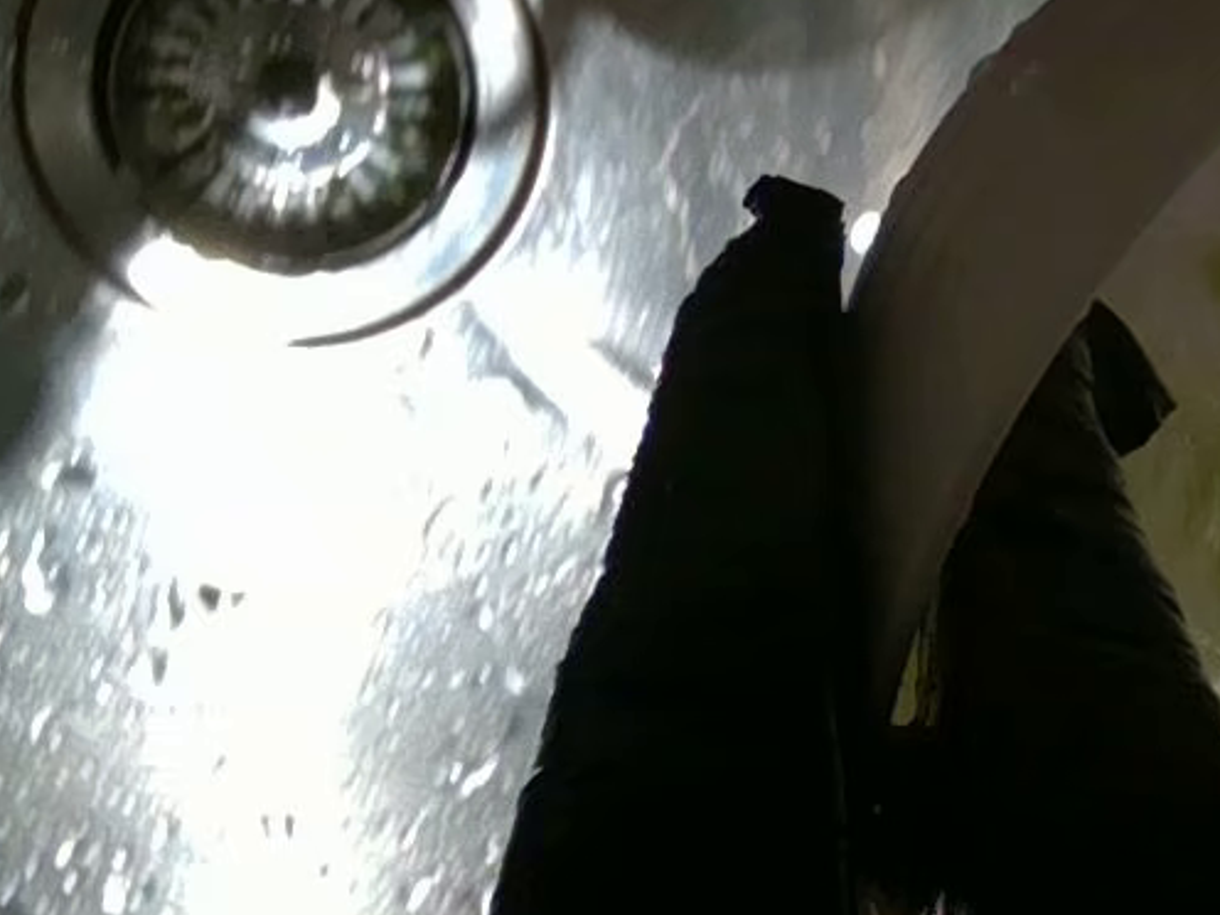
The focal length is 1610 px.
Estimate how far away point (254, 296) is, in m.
0.393
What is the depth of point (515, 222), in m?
0.404
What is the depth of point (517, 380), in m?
0.414
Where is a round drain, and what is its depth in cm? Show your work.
Location: (279, 47)
Edges: (26, 27), (540, 139)
Size in pixels = √((540 - 26)² + (139 - 27)²) = 526 px
Actual size ≈ 12.1 cm
Depth = focal length × actual size / size in pixels = 1610 × 12.1 / 526 = 37.0 cm
